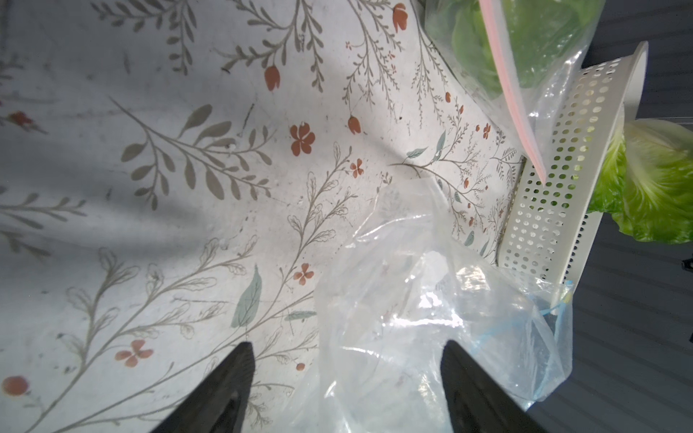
Q: need to line up on the pink-sealed bag @ [524, 44], how much each way
I need it in inches.
A: 3.9 inches right and 4.2 inches up to line up with the pink-sealed bag @ [524, 44].
Q: what sideways move puts the gripper in line with the white perforated basket @ [555, 179], in inches?
A: That's 11.1 inches right.
Q: What's the distance to the pink-sealed bag @ [524, 44] from the camera position, in inches?
A: 5.4 inches from the camera.
Q: Along the gripper's forward direction, how far do the fingertips have left to the white perforated basket @ [555, 179], in inches?
A: It's 9.8 inches.
